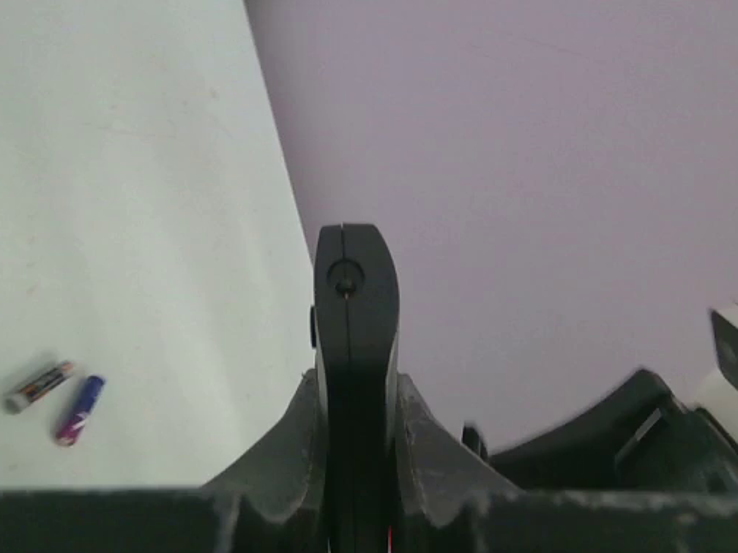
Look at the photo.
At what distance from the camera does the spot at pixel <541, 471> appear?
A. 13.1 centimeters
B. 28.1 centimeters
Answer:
B
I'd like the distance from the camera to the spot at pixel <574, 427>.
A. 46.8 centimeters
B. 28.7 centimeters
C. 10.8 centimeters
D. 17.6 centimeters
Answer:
B
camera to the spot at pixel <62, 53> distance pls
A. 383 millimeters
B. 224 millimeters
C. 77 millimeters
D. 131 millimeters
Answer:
A
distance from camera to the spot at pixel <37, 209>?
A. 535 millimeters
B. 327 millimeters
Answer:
B
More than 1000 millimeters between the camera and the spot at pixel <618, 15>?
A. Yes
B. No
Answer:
B
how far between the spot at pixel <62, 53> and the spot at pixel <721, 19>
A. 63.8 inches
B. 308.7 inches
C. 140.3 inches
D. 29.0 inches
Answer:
D
